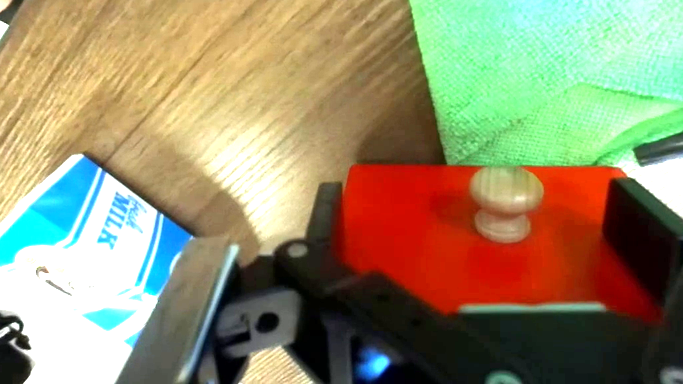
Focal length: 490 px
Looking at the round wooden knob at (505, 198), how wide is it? Around 2 cm
